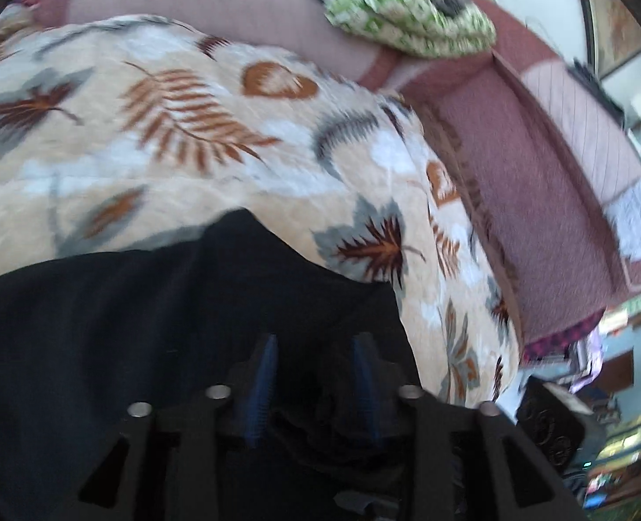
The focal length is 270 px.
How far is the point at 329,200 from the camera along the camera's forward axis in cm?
26.8

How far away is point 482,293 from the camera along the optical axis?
428 mm

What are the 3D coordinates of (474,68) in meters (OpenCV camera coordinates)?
(0.435, -0.545, 0.526)

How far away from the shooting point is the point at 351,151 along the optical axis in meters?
0.337

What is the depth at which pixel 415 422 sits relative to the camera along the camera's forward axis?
0.062 m

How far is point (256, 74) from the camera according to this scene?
29.4 cm

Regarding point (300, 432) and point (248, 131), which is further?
point (248, 131)

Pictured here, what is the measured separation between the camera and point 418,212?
0.334 m

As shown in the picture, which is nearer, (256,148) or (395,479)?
(395,479)

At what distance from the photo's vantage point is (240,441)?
0.198ft

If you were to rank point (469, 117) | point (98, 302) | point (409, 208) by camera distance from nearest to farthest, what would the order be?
point (98, 302)
point (409, 208)
point (469, 117)

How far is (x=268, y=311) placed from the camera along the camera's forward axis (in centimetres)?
15.8

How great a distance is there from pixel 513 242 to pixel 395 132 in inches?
15.35

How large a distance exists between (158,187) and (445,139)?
2.212 feet

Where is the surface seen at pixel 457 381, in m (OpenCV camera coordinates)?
(0.168, 0.145, 0.276)

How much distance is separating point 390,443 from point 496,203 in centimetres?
67.9

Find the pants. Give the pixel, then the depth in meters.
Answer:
(119,326), 0.097 meters
